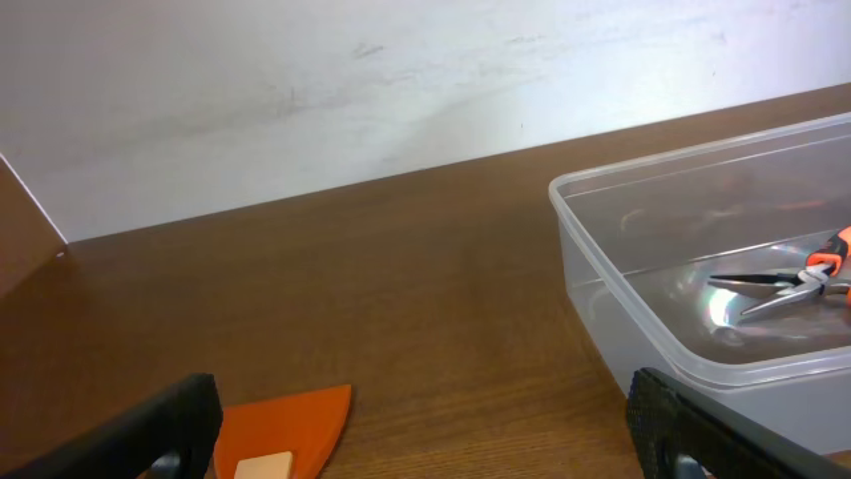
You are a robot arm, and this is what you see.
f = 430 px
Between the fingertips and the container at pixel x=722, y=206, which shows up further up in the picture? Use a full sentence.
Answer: The container at pixel x=722, y=206 is further up in the picture.
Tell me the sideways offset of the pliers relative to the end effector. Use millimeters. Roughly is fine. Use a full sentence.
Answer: The lateral shift required before the jaws line up with the pliers is 256 mm to the right.
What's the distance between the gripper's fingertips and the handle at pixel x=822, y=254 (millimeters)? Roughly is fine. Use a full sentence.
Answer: From the end effector fingertips to the handle at pixel x=822, y=254 it is 359 mm.
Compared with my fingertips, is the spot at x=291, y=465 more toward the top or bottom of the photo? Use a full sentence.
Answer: The spot at x=291, y=465 is nearer the bottom of the photo than the fingertips.
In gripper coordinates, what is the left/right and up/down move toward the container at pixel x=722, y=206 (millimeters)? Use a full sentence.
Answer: In the gripper frame, pointing the fingers straight at the container at pixel x=722, y=206 calls for a shift of 226 mm to the right and 49 mm down.
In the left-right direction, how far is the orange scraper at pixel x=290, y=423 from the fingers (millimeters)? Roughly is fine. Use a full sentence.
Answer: The TCP must translate sideways to align with the orange scraper at pixel x=290, y=423, by 91 mm to the left.
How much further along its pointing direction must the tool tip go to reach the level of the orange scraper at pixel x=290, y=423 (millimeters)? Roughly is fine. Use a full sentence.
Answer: Looking down the gripper's axis, the fingertips are behind the orange scraper at pixel x=290, y=423 by 132 mm.
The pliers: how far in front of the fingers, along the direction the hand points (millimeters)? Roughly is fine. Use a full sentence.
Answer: To be level with the pliers, the gripper must still advance 190 mm.
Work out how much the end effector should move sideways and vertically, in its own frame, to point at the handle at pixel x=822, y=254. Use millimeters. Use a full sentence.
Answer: To line the gripper up with the handle at pixel x=822, y=254 in its own frame, it should move 287 mm to the right and 73 mm down.
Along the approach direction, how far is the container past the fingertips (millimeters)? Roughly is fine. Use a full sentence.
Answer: The fingertips would draw level with the container after a forward move of 235 mm.
